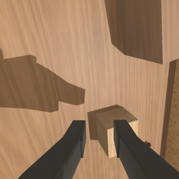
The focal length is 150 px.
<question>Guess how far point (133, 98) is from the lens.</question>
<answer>171 mm, roughly.</answer>
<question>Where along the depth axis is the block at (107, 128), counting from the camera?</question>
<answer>About 137 mm from the camera.</answer>
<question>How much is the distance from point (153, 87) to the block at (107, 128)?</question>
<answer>I get 81 mm.</answer>
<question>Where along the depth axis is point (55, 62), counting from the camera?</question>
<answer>Its depth is about 129 mm.</answer>
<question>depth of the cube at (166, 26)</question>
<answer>Estimated at 94 mm.</answer>
